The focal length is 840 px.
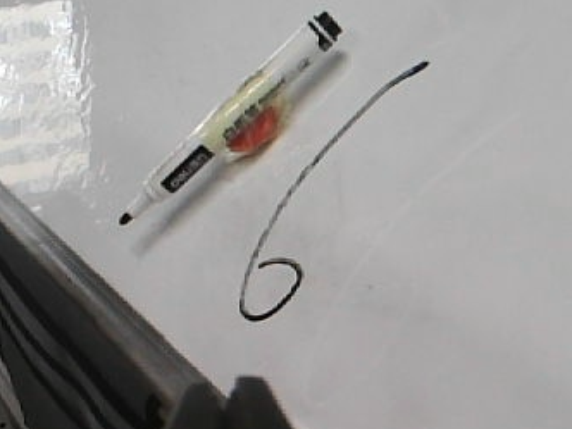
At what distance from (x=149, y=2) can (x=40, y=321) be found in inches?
8.25

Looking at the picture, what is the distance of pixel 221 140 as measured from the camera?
1.265 feet

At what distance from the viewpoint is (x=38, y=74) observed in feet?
1.923

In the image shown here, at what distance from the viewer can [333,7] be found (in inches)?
16.18

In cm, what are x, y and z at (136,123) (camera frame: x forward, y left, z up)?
(47.6, 8.5, 5.2)

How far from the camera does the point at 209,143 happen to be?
1.263 feet

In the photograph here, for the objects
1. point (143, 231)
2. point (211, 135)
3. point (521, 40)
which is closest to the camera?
point (521, 40)

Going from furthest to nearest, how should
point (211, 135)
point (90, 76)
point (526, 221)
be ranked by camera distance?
point (90, 76), point (211, 135), point (526, 221)

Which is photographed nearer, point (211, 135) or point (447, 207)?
point (447, 207)

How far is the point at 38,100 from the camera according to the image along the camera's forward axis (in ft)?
1.864

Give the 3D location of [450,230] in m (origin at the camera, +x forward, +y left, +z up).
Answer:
(0.312, -0.060, -0.006)

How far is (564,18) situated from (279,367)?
0.170 meters

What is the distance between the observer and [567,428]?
25.7cm

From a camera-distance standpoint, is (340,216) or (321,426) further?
(340,216)

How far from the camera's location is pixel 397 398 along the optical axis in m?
0.294

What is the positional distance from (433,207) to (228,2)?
0.209 m

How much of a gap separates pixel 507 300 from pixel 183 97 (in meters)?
0.233

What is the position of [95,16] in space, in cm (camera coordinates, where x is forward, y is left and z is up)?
(56.8, 13.0, 13.5)

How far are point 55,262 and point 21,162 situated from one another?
116mm

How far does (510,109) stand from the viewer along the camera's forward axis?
1.053ft

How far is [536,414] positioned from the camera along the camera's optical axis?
0.265m

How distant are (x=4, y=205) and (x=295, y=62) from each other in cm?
24.3

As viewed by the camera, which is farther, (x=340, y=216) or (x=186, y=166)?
(x=186, y=166)
